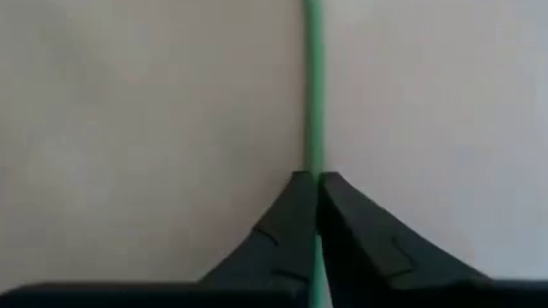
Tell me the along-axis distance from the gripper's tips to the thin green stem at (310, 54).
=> 0.013 m
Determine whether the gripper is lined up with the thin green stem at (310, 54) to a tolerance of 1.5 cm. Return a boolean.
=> false
